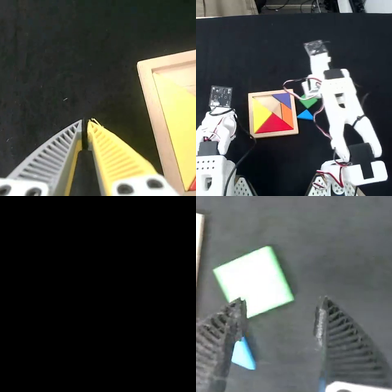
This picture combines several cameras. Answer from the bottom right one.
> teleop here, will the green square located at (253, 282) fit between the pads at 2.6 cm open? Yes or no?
no
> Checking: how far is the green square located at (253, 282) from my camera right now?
16.4 cm
